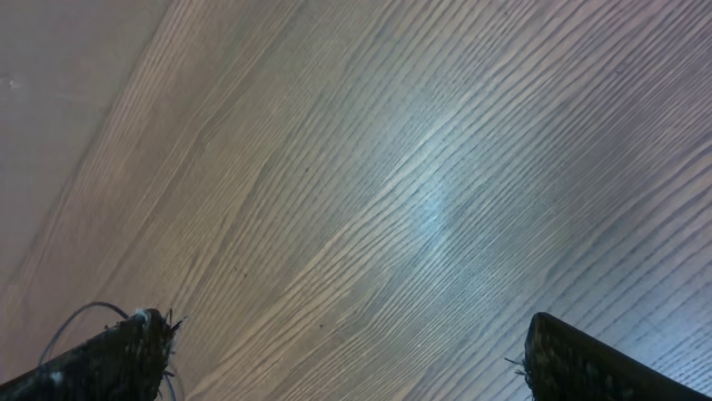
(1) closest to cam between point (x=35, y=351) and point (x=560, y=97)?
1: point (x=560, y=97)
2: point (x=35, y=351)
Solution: 1: point (x=560, y=97)
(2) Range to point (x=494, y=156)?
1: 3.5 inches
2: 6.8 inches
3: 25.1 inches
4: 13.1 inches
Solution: 4: 13.1 inches
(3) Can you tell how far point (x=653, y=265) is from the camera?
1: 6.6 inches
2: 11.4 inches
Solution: 2: 11.4 inches
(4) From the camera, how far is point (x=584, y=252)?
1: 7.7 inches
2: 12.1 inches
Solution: 2: 12.1 inches
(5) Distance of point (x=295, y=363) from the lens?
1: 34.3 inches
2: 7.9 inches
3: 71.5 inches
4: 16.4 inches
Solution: 4: 16.4 inches
